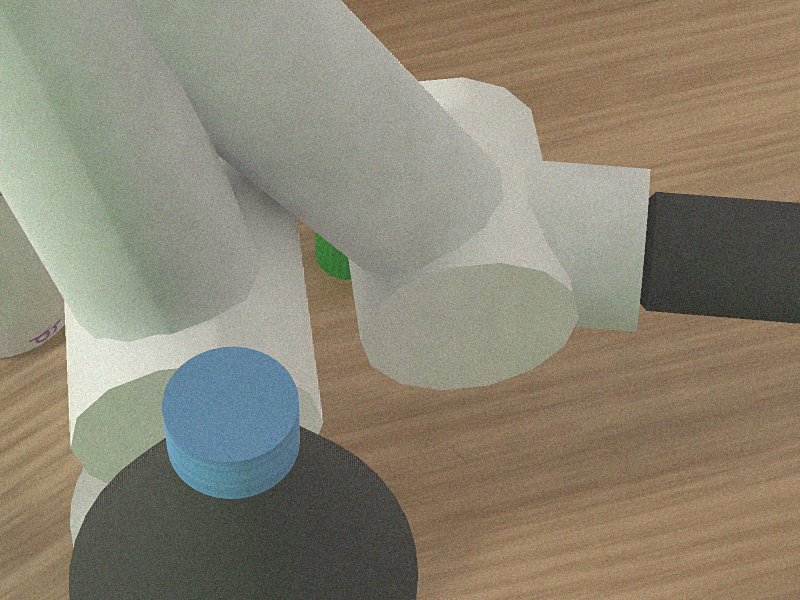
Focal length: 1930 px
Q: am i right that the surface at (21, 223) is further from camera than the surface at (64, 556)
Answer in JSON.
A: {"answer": false}
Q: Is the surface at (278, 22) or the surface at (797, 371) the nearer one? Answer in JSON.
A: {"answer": "surface at (278, 22)"}
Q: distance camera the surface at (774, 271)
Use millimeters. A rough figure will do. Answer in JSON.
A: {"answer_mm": 680}
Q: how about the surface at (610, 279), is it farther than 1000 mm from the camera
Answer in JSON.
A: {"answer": false}
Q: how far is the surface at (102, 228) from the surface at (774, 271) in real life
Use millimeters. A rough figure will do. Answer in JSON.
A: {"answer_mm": 260}
